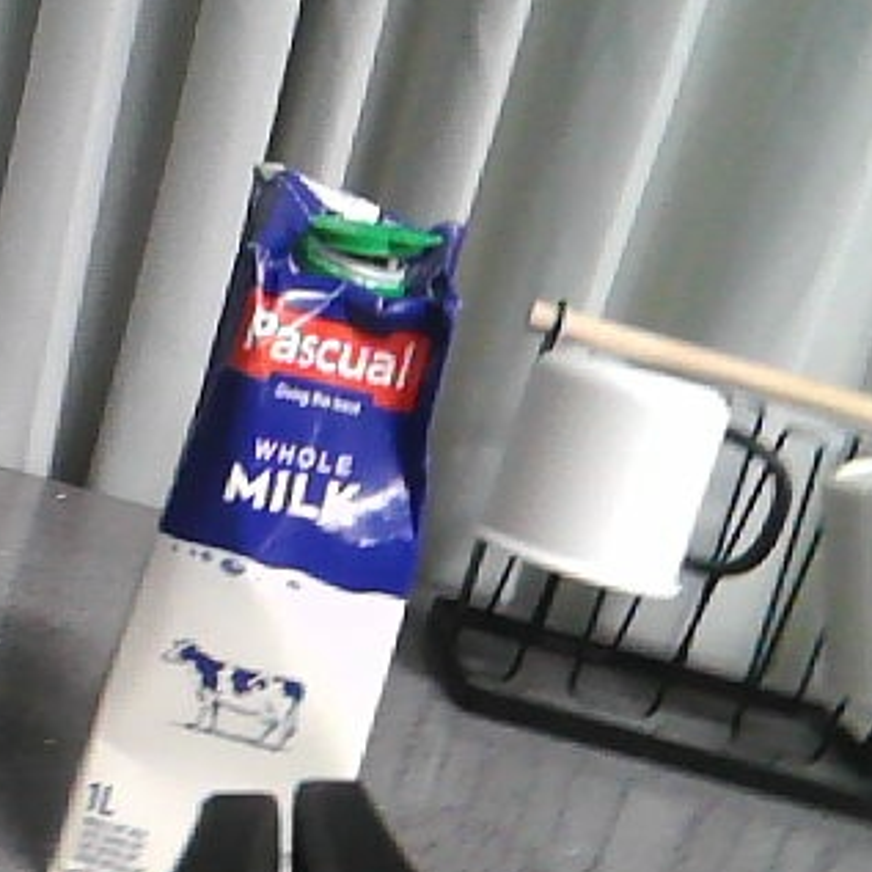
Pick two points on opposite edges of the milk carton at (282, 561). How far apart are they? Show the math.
Real span ≈ 6.4 cm
Endpoints: (161, 525), (403, 598)
Span in pixels = √((403 − 161)² + (598 − 525)²) = 253 px
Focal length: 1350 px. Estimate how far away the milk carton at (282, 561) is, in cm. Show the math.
Distance from the camera = focal length × real span ÷ span in pixels = 1350 × 6.4 ÷ 253 = 34.2 cm
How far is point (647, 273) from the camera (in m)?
0.780
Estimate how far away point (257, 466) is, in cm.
33.0
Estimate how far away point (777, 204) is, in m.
0.743
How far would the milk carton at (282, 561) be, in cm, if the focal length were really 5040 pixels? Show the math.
Distance from the camera = focal length × real span ÷ span in pixels = 5040 × 6.4 ÷ 253 = 127.5 cm
